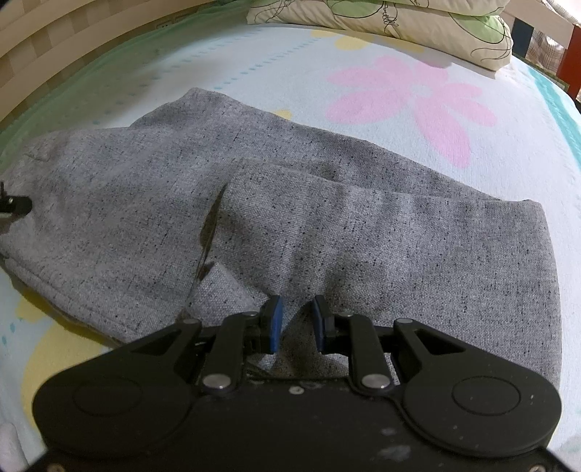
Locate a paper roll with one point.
The camera can't see the paper roll from here.
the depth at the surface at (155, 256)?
It's about 0.144m away.
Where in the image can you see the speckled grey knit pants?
(326, 232)
